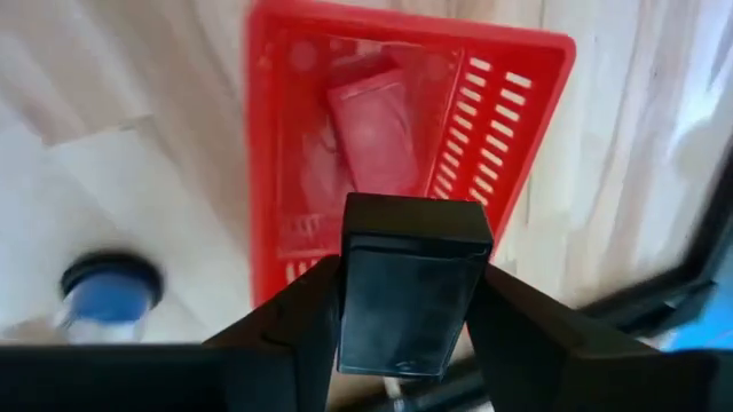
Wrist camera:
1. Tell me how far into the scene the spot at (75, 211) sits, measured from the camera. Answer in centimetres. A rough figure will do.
17 centimetres.
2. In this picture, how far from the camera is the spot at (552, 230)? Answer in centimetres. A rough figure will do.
28 centimetres.
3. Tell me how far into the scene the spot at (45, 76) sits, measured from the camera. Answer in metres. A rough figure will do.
0.14 metres.
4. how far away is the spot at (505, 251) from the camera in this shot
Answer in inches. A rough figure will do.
11 inches.
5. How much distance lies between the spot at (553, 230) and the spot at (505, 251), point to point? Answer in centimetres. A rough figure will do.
4 centimetres.
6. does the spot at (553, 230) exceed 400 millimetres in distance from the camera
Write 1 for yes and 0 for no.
0
